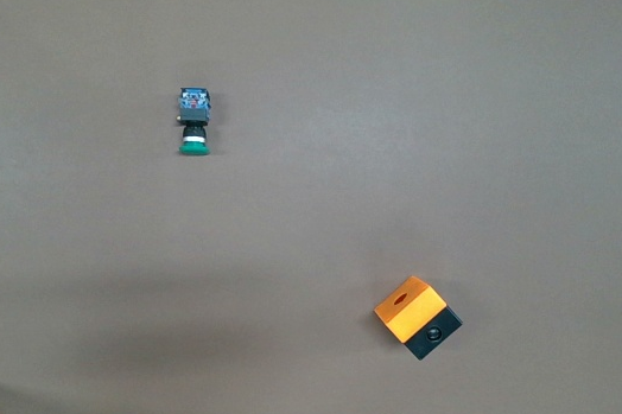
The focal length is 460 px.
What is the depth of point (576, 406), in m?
0.654
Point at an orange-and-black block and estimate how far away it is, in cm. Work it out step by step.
Pixel: (414, 312)
Edge pixels: (395, 291), (441, 342)
Size in pixels = √((441 − 395)² + (342 − 291)²) = 69 px
Actual size ≈ 8.7 cm
Distance = focal length × actual size / size in pixels = 460 × 8.7 / 69 = 58.0 cm
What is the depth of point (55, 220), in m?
0.620
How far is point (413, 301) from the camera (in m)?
0.558
